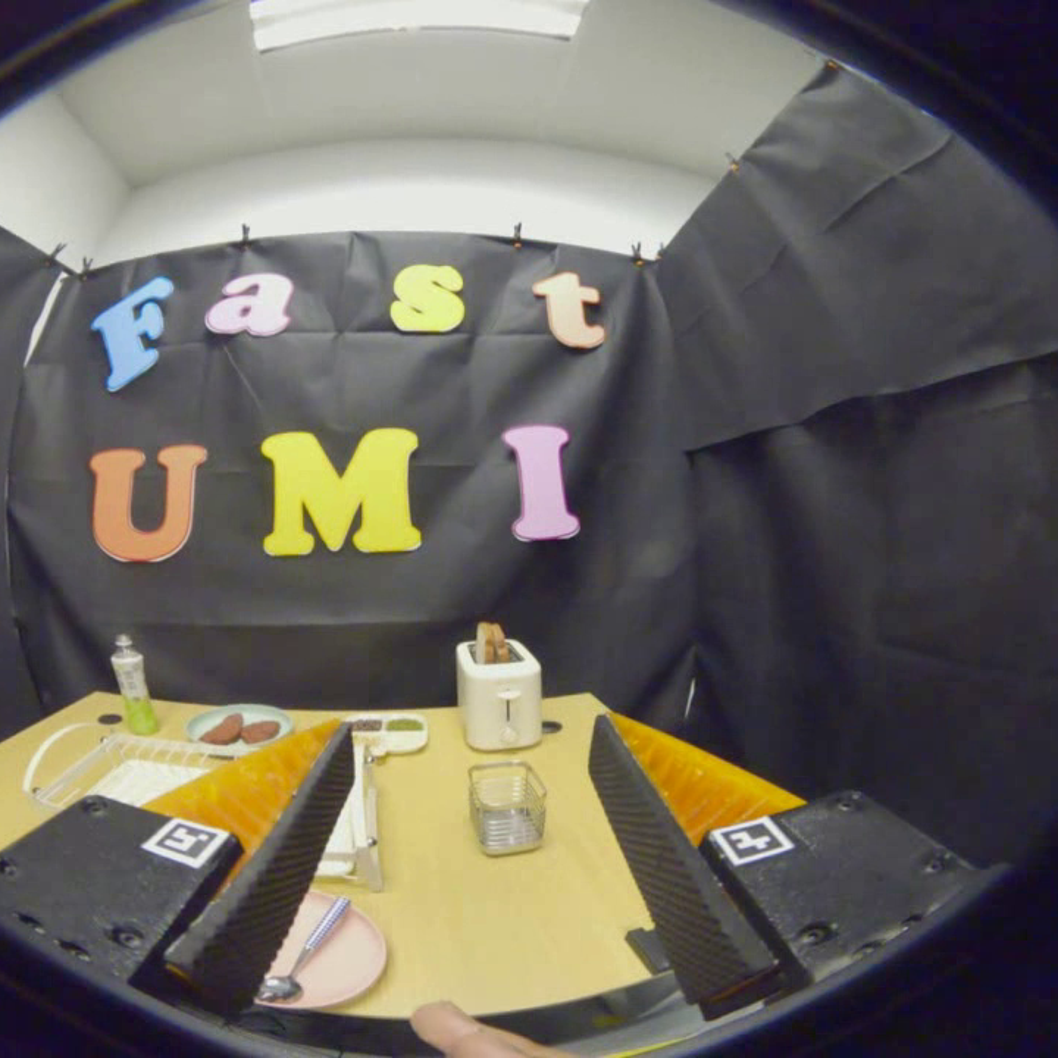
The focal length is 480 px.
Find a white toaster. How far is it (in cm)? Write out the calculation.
Pixel: (500, 694)
Edges: (457, 697), (539, 693)
Span in the image = √((539 - 457)² + (697 - 693)²) = 82 px
Physical span ≈ 13.1 cm
Depth = focal length × physical span / span in the image = 480 × 13.1 / 82 = 76.7 cm
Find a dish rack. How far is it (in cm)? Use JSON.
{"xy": [125, 764], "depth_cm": 48.9}
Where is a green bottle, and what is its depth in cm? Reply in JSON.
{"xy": [132, 686], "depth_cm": 64.1}
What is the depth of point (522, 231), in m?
1.15
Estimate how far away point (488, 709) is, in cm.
70.5
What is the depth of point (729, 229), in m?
0.75
